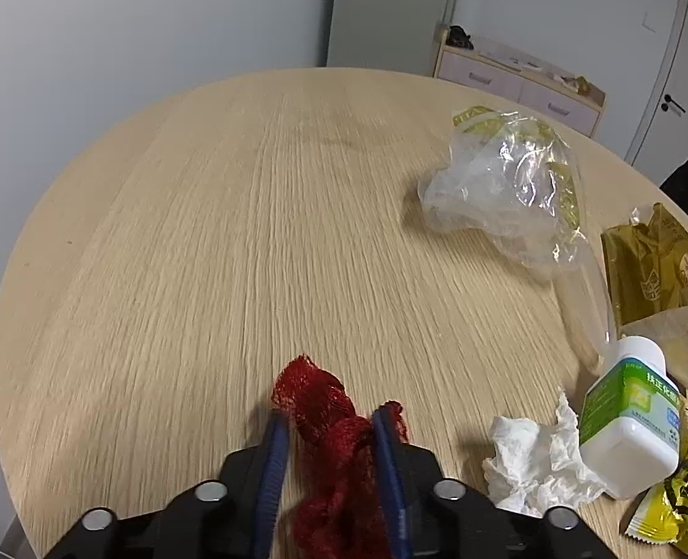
Check whether pixel column 492, row 351 lies at a greater depth than pixel column 221, row 411.

Yes

Is pixel column 190, row 342 farther from the camera than pixel column 393, row 82, or is it the other way around?

Pixel column 393, row 82

How far into the scene is pixel column 545, row 250, counting from the camera? No need to be exact.

Around 8 inches

